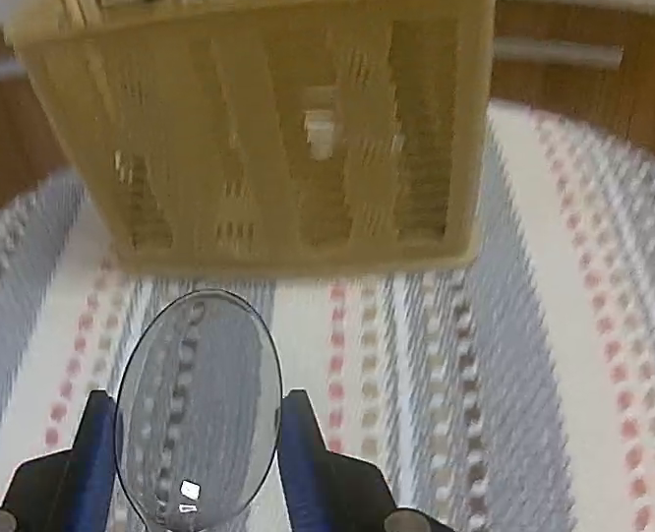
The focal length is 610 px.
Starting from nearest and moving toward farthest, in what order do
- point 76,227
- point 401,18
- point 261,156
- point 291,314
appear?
point 401,18
point 261,156
point 291,314
point 76,227

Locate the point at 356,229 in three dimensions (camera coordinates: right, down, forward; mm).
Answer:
(13, -16, 272)

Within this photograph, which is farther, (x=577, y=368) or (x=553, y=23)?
(x=553, y=23)

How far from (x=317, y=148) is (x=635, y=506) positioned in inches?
7.59

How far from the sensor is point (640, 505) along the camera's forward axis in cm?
20.5

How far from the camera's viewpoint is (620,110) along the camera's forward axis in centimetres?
43.5

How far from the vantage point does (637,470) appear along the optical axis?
21.5 cm

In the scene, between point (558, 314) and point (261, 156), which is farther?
point (558, 314)

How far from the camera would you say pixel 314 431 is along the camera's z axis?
0.107m

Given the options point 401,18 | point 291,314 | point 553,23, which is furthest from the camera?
point 553,23

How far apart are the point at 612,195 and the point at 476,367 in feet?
0.441

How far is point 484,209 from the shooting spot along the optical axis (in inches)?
12.39

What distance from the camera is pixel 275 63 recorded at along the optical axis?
206 millimetres

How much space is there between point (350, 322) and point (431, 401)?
0.054 meters

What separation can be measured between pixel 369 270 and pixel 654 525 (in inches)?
6.91

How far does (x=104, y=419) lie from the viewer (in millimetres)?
106

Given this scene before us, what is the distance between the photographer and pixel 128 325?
28.5 centimetres

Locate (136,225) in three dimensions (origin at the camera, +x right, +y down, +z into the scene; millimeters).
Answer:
(-91, -20, 280)

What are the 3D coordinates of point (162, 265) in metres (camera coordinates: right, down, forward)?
(-0.083, -0.001, 0.299)

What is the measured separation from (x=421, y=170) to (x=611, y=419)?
13.2 centimetres

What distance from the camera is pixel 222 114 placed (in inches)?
8.83

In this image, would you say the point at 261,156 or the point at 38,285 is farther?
the point at 38,285

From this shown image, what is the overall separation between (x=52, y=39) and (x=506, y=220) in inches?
9.10
